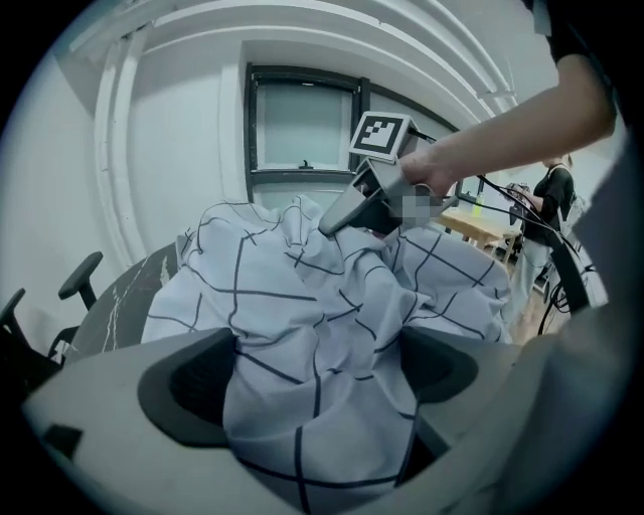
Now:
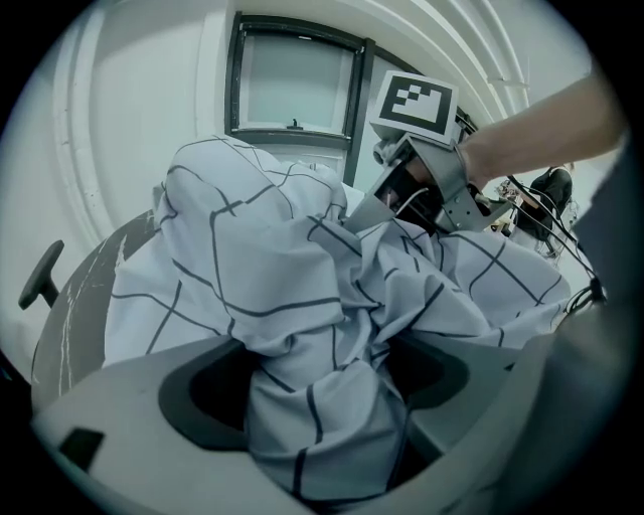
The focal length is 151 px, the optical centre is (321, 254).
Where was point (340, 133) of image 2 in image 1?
[346, 169]
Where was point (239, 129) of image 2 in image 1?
[258, 170]
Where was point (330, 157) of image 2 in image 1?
[337, 191]
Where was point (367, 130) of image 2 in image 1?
hidden
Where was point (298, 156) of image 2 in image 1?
[310, 192]
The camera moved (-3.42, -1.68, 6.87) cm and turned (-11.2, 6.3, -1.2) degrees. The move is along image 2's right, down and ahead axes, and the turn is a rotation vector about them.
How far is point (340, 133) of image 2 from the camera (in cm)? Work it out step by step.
In image 1: (346, 169)
Lens distortion: too large to triangulate
Depth: about 98.1 cm
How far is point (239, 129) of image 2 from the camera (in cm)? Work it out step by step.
In image 1: (258, 170)
Lens distortion: too large to triangulate
Depth: about 71.4 cm
